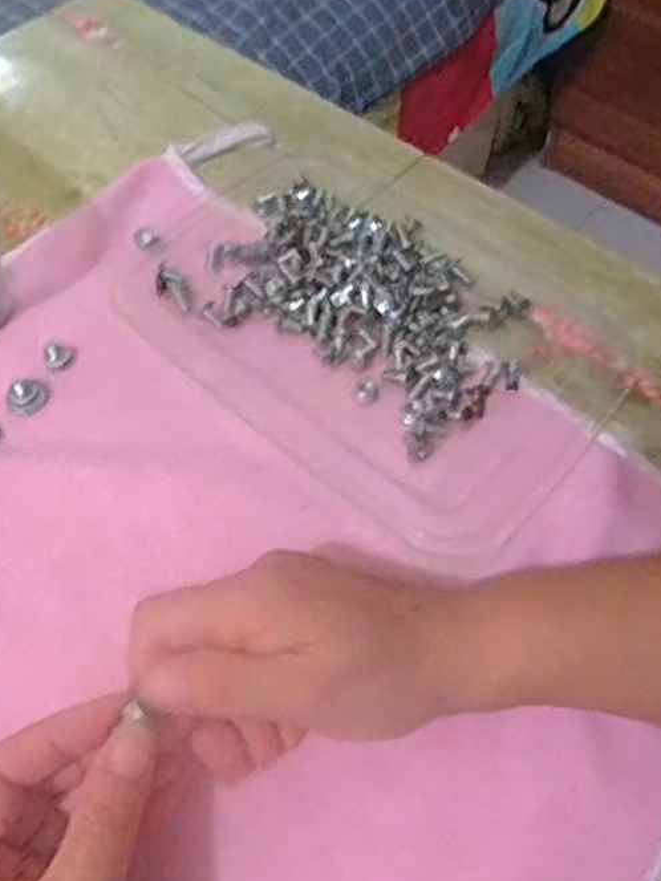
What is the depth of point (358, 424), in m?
0.366
